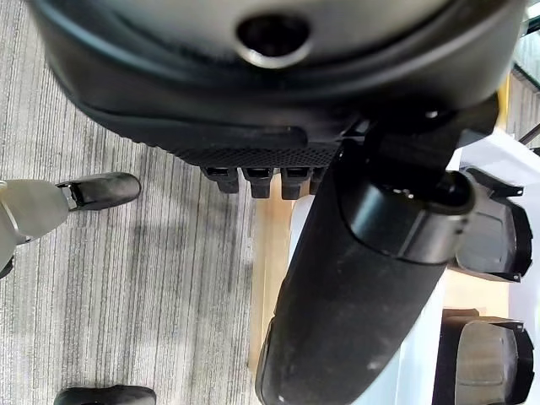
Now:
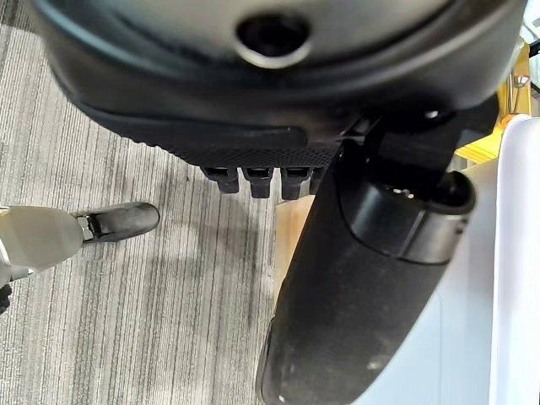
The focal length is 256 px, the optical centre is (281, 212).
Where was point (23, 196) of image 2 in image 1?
[4, 163]
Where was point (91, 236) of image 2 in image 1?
[75, 205]
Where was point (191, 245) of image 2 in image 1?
[172, 216]
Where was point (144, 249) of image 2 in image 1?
[127, 218]
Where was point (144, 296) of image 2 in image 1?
[128, 262]
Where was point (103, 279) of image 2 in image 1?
[87, 246]
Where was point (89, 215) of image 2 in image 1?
[71, 184]
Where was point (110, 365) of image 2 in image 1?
[97, 324]
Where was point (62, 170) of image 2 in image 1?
[42, 138]
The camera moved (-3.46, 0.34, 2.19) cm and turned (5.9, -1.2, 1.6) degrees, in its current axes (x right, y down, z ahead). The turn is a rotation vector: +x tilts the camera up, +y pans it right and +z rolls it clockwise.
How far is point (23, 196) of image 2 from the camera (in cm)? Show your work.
Same point in image 1: (4, 163)
Lens distortion: small
With the camera's turn undone = (4, 163) rotated by (-5.9, 1.2, -1.6) degrees = (18, 198)
Shift in x = 18 - 23 = -5 px, too small to triangulate
Estimated depth ≈ 45.3 cm
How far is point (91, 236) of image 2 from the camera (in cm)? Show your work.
Same point in image 1: (75, 205)
Lens distortion: small
With the camera's turn undone = (75, 205) rotated by (-5.9, 1.2, -1.6) degrees = (83, 237)
Shift in x = 83 - 91 = -8 px, too small to triangulate
Estimated depth ≈ 46.6 cm
